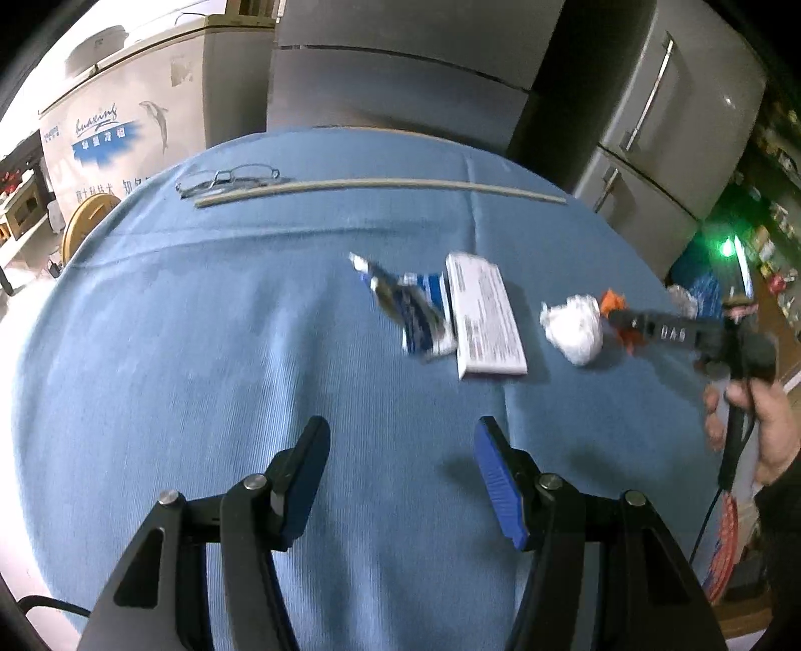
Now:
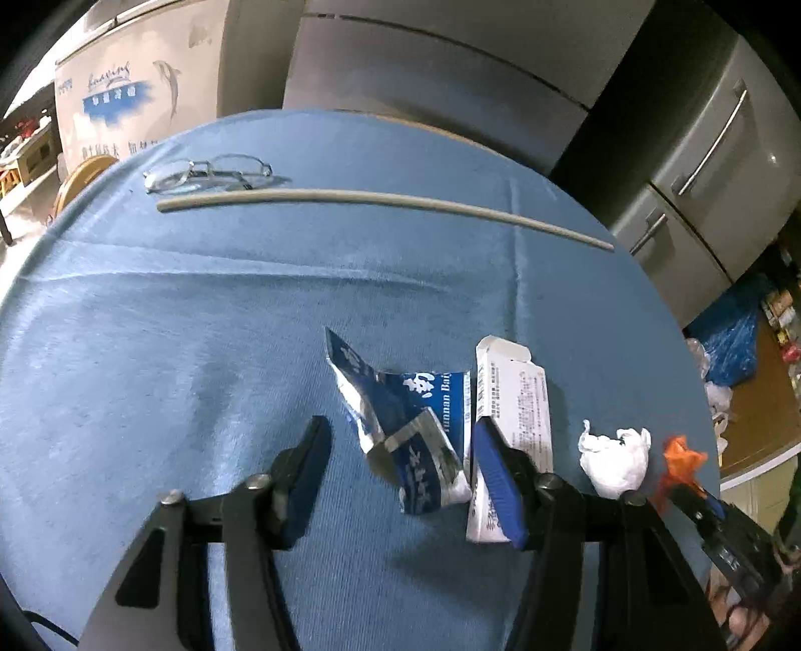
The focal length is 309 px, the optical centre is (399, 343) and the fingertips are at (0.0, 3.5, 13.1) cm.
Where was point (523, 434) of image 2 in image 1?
[488, 312]
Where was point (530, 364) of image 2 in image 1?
[486, 264]
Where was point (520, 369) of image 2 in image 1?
[479, 267]
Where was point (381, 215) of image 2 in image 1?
[366, 193]
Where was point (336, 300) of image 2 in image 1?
[342, 242]
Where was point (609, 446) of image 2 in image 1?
[562, 312]
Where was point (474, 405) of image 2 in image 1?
[449, 296]
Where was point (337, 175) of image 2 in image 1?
[330, 171]
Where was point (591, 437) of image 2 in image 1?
[548, 311]
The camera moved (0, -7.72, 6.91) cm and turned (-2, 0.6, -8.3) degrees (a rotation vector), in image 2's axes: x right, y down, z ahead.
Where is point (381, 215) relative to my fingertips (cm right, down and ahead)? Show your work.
Match in image 1: (366, 193)
Lens distortion: too large to triangulate
Depth ≈ 23.9 cm
Right of the camera ≈ -1.5 cm
Down from the camera ≈ -10.6 cm
From the fingertips = (right, down, depth) − fingertips = (-1.5, -10.6, 23.9) − (0.0, 3.5, 13.1) = (-1.5, -14.1, 10.8) cm
Between the fingers? no
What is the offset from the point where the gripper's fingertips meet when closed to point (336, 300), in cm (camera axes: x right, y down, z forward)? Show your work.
Match in image 1: (342, 242)
Lens distortion: too large to triangulate
Depth ≈ 18.1 cm
Right of the camera = (x − centre x) × depth ÷ focal length = (336 − 399) × 18.1 ÷ 309 = -3.7 cm
Down from the camera = (y − centre y) × depth ÷ focal length = (300 − 343) × 18.1 ÷ 309 = -2.5 cm
From the fingertips = (right, down, depth) − fingertips = (-3.7, -2.5, 18.1) − (0.0, 3.5, 13.1) = (-3.7, -6.0, 5.0) cm
Between the fingers? no
